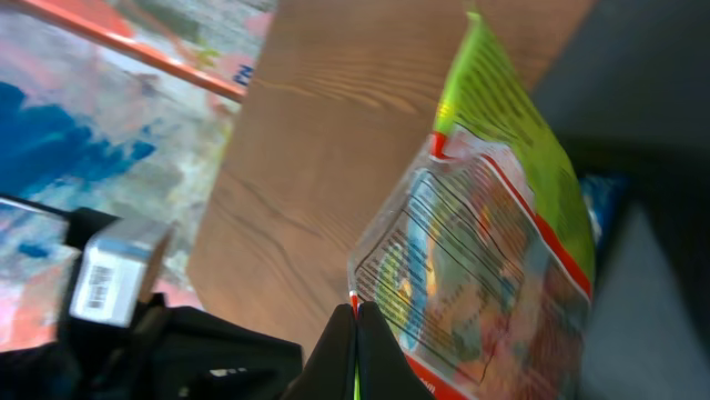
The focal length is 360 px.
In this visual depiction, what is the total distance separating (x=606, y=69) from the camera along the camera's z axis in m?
0.263

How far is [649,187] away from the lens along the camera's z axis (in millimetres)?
231

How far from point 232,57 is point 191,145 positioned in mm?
268

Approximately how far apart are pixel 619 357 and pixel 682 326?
39 mm

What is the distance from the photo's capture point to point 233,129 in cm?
78.8

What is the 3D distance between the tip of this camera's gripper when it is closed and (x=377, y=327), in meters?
0.019

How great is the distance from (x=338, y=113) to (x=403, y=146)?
141mm

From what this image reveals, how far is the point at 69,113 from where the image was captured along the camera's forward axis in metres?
0.825

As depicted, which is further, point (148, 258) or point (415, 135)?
point (415, 135)

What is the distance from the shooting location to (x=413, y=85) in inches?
16.12

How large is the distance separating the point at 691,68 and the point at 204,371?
0.342 meters

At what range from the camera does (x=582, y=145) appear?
0.264 m

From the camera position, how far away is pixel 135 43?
33.60 inches

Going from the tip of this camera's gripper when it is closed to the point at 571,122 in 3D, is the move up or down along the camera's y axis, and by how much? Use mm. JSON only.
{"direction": "up", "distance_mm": 93}

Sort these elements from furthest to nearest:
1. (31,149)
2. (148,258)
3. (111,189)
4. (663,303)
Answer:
1. (111,189)
2. (31,149)
3. (663,303)
4. (148,258)

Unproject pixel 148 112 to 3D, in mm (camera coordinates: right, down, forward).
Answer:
(-522, -220, 917)

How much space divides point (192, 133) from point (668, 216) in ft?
3.346

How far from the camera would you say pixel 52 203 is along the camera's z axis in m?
0.869

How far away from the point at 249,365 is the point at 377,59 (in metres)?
0.393

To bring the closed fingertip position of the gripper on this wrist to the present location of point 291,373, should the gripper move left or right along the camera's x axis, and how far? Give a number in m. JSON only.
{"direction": "left", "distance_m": 0.035}

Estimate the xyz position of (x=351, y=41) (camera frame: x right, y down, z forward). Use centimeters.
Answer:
(-0.1, -22.7, 52.1)

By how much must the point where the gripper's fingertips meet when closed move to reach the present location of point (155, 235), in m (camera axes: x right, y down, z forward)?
(-0.098, -0.017, 0.085)

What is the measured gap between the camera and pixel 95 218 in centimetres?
18.3

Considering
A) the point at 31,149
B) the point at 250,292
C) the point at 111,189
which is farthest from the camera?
the point at 111,189

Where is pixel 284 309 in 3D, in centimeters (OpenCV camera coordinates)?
(-9.4, 15.5, 50.5)

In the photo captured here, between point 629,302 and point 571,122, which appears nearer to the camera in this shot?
point 629,302

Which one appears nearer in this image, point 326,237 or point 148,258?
point 148,258
